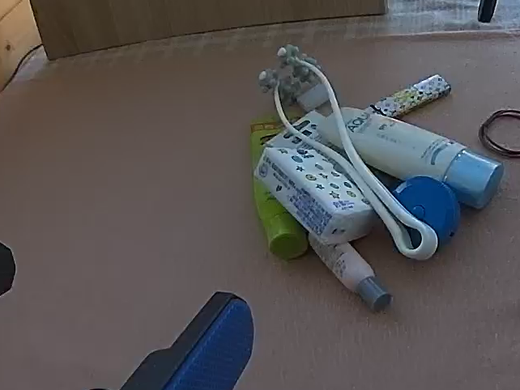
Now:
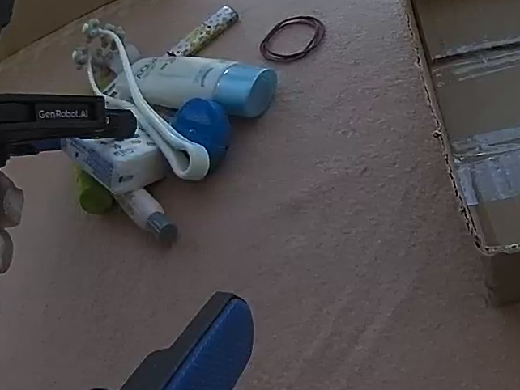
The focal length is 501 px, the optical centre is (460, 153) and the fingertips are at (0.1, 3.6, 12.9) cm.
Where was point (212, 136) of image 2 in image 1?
[443, 221]
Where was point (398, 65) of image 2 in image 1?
out of view
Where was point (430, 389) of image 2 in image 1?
out of view
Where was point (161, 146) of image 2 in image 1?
[381, 213]
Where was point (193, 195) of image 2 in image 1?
[408, 270]
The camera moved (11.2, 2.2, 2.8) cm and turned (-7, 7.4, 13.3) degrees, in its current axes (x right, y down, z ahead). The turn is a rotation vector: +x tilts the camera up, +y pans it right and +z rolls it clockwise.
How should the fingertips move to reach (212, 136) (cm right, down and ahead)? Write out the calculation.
Match in image 1: (443, 221)
Lens distortion: too large to triangulate
Estimated depth ≈ 28.9 cm
Right of the camera ≈ -15.7 cm
Down from the camera ≈ -1.1 cm
From the fingertips = (right, down, depth) − fingertips = (-15.7, -1.1, 28.9) − (0.1, 3.6, 12.9) = (-15.8, -4.7, 16.0) cm
Would the fingertips close on that exact spot? no
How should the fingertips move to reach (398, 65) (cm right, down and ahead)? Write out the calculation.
Match in image 1: out of view, so can't triangulate
Estimated depth ≈ 33.8 cm
Right of the camera = (x − centre x) × depth / focal length = (398 − 460) × 33.8 / 501 = -4.2 cm
Down from the camera = (y − centre y) × depth / focal length = (65 − 153) × 33.8 / 501 = -5.9 cm
From the fingertips = (right, down, depth) − fingertips = (-4.2, -5.9, 33.8) − (0.1, 3.6, 12.9) = (-4.3, -9.5, 20.9) cm
Would the fingertips close on that exact spot? no
